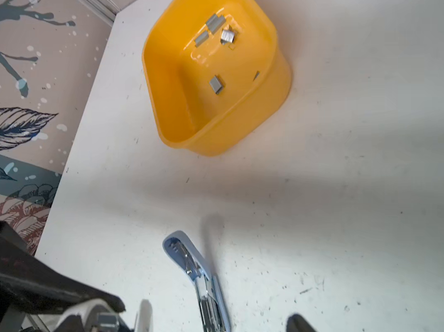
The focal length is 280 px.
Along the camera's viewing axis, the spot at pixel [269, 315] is 26 cm out.
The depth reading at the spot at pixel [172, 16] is 42 cm.
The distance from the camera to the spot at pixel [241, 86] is 36 cm.
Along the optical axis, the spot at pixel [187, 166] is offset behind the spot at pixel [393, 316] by 17 cm.
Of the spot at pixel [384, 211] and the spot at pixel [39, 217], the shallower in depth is the spot at pixel [384, 211].
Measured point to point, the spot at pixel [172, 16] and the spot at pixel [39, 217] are 57 cm apart.
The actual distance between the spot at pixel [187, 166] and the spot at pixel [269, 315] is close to 20 cm.
